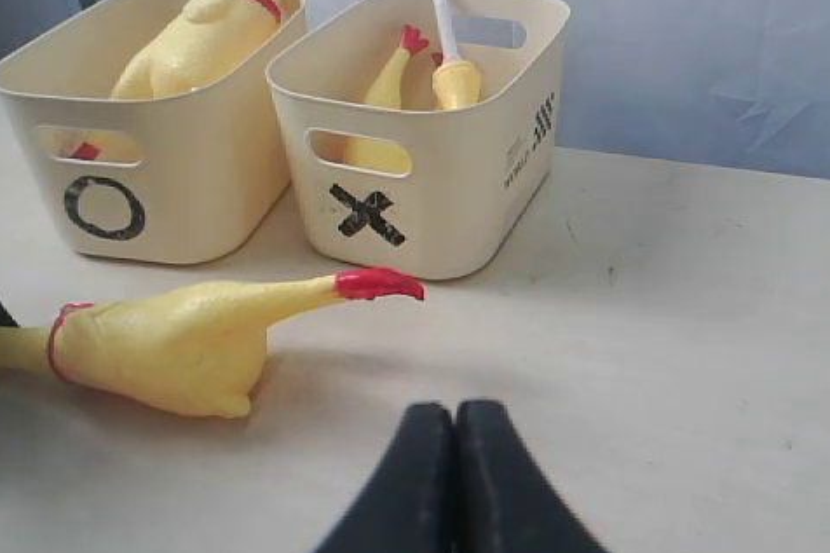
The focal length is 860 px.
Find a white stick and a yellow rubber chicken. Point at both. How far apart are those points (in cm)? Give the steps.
White stick: pixel (443, 13), depth ≈ 73.9 cm
Yellow rubber chicken: pixel (183, 349), depth ≈ 48.8 cm
Difference in the image plane ≈ 29.3 cm
Depth difference = 73.9 - 48.8 = 25.1 cm
Straight-line distance = sqrt(difference in the image plane^2 + depth difference^2) = sqrt(29.3^2 + 25.1^2) = 38.6 cm
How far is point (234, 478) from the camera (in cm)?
48.9
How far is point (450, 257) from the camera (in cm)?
61.8
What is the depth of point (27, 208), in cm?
74.8
